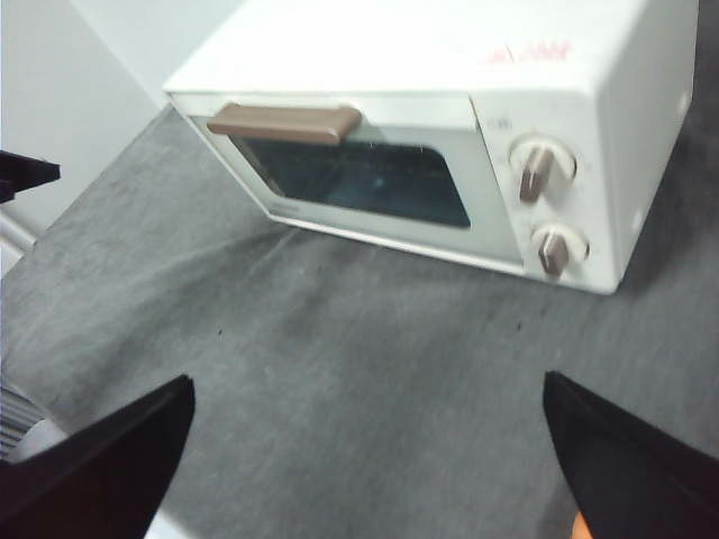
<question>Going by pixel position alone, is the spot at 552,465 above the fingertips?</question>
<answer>no</answer>
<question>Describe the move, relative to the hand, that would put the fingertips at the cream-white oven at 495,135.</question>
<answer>6.9cm right, then 3.9cm up, then 18.1cm forward</answer>
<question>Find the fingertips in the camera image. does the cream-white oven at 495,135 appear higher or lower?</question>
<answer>higher</answer>
